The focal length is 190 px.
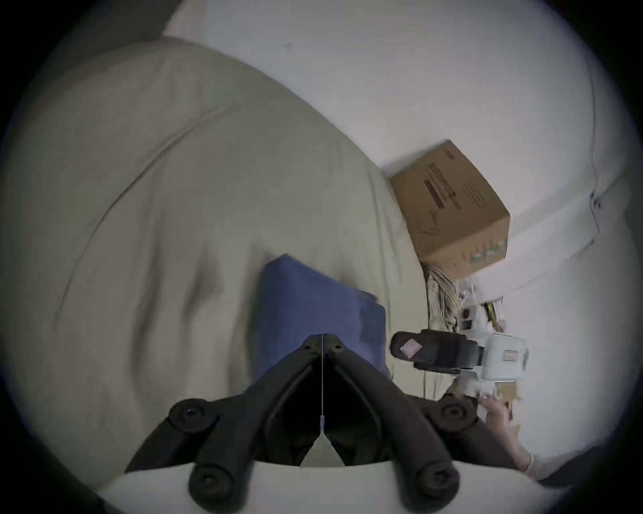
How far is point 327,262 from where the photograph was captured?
29.9cm

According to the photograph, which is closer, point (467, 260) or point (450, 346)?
point (450, 346)

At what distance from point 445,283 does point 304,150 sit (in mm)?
767

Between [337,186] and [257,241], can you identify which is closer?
[257,241]

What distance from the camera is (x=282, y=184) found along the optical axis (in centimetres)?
30.1

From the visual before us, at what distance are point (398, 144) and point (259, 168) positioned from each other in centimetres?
96.4

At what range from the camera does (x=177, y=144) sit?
6.91 inches

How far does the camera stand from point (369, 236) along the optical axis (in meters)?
0.466

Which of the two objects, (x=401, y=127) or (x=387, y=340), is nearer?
(x=387, y=340)

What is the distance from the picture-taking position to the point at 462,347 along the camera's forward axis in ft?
0.523

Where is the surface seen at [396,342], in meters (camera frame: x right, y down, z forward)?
(0.082, 0.094, 0.188)

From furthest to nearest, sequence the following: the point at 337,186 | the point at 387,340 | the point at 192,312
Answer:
the point at 337,186 → the point at 387,340 → the point at 192,312

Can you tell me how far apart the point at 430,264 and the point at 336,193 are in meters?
0.669

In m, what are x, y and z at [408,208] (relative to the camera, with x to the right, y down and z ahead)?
(0.472, -0.270, 0.943)

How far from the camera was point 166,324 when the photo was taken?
0.379 feet

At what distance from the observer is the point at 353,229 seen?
41.8 cm

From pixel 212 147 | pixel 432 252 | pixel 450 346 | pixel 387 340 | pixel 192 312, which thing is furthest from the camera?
pixel 432 252

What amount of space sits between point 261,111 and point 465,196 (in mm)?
907

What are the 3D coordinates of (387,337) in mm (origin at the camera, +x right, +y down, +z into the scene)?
(131, 159, 344)

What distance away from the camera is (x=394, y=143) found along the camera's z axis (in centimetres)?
89.7

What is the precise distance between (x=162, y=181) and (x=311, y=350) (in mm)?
223

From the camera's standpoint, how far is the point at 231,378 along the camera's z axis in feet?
0.442

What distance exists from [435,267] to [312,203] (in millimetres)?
729
